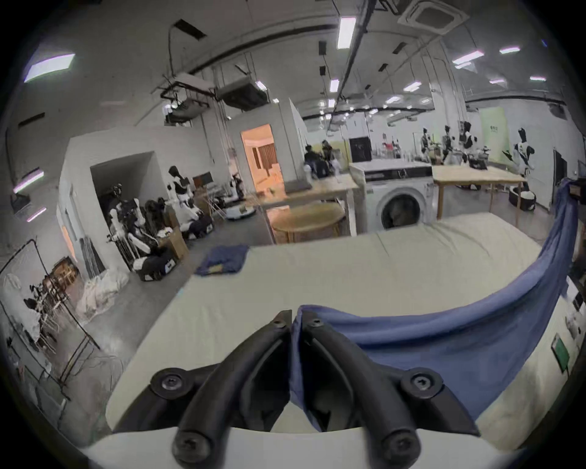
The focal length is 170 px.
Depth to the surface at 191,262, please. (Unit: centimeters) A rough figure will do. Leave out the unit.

230

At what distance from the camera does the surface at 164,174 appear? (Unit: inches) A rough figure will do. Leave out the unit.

140

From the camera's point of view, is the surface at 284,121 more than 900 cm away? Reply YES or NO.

NO

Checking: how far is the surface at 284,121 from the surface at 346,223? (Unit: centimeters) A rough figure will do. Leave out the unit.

515

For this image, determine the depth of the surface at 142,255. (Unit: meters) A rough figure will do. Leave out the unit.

2.05

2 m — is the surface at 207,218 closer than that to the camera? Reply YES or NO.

NO

